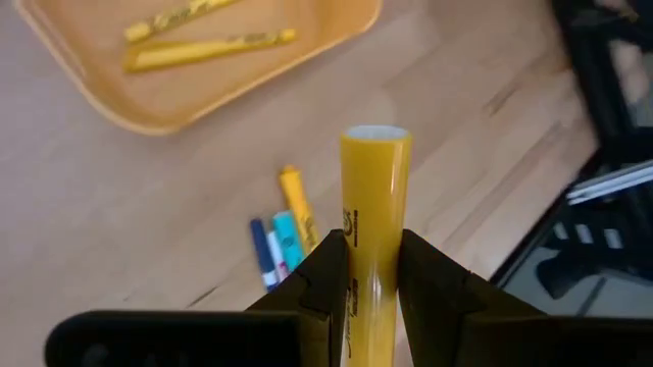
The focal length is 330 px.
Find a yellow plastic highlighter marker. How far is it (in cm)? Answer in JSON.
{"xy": [168, 54], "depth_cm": 24.2}
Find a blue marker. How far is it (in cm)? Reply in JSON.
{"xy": [266, 265], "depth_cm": 28.2}
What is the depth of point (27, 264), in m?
0.219
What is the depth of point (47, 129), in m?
0.221
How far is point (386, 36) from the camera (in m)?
0.337
